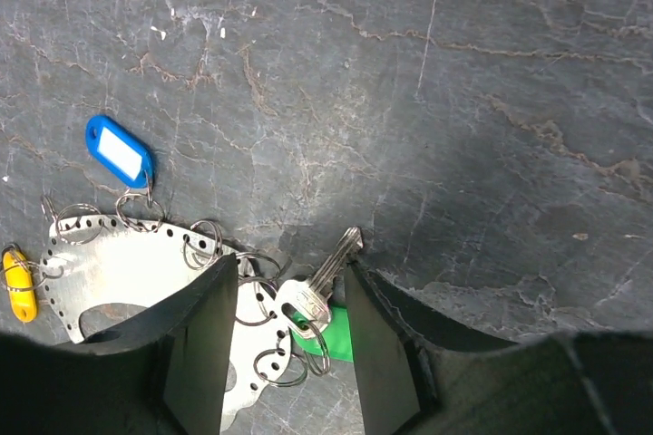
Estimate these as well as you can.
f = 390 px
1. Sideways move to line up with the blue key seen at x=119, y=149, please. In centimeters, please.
Left by 8.4 cm.
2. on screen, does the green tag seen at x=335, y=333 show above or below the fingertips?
Below.
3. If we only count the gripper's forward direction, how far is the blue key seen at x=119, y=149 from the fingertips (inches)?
About 2.5 in.
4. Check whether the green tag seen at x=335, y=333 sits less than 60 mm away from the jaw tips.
Yes.
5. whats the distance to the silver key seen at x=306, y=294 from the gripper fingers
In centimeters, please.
About 1.9 cm.
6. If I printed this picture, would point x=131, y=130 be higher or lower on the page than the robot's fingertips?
Higher.
